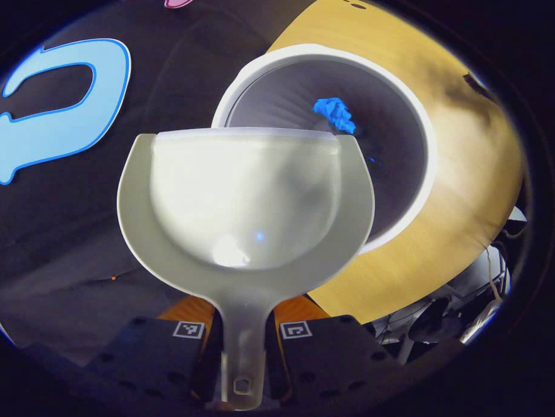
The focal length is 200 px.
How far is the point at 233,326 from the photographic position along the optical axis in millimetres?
90

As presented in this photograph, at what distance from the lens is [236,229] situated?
15.0 centimetres

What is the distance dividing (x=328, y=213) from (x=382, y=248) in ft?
0.647

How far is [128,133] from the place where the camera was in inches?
9.44

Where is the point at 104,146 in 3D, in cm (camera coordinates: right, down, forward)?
(-29.3, -13.0, 21.7)

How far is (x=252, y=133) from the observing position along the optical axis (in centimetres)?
14.9

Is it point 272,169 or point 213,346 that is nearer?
point 213,346

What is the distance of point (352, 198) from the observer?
15.4 centimetres

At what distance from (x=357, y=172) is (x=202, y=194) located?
133mm

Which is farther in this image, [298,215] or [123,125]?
[123,125]

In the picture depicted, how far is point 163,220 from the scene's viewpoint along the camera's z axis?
0.466ft

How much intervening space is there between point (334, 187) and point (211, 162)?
0.108 meters

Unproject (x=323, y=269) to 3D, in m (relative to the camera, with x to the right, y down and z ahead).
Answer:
(0.034, 0.048, 0.127)

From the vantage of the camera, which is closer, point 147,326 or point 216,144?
point 147,326

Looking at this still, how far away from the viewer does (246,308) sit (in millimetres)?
101

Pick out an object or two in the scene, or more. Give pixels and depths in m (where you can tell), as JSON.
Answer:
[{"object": "white dustpan", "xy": [245, 202], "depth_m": 0.153}, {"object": "crumpled blue paper scrap", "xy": [334, 114]}, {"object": "yellow wooden bench", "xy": [459, 220]}, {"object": "white garbage bin", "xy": [426, 172]}]

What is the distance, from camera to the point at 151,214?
0.137 metres

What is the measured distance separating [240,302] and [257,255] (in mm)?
50
